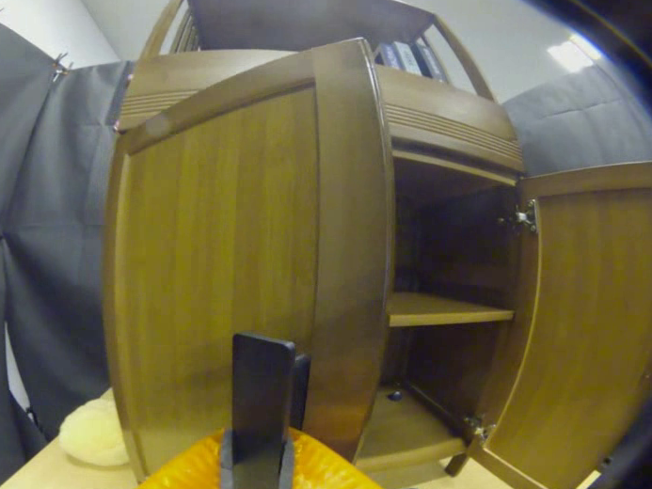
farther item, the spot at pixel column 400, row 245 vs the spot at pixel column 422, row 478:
spot at pixel column 400, row 245
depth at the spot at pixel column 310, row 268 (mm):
152
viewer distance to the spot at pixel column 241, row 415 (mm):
117
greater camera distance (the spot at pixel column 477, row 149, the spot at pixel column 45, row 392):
spot at pixel column 45, row 392
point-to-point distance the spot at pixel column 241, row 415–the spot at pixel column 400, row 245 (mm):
671
